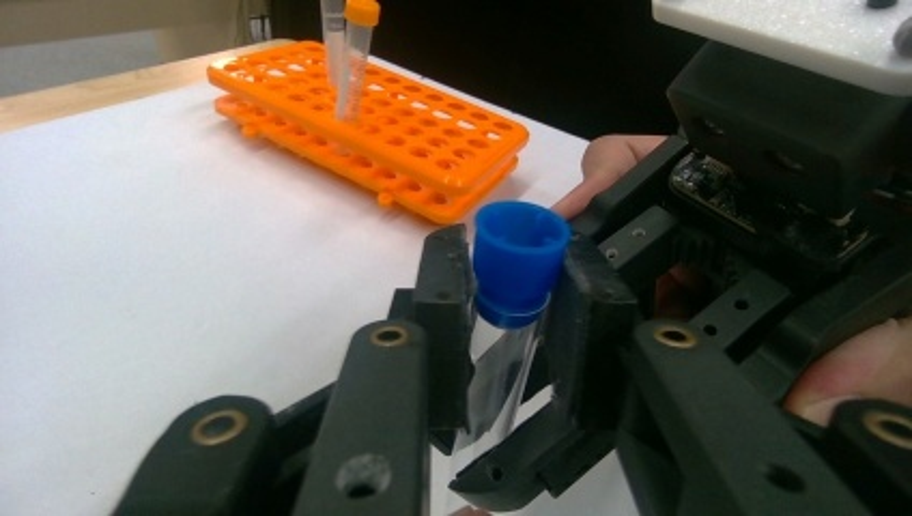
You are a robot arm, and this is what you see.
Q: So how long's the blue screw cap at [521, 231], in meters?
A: About 0.026 m, I think.
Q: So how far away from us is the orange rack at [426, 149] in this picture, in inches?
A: That's 12.9 in.
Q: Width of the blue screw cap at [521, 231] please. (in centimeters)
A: Roughly 1.7 cm.
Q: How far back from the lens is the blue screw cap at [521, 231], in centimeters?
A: It's about 9.9 cm away.
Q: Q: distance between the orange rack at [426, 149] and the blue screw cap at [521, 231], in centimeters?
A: That's roughly 24.2 cm.
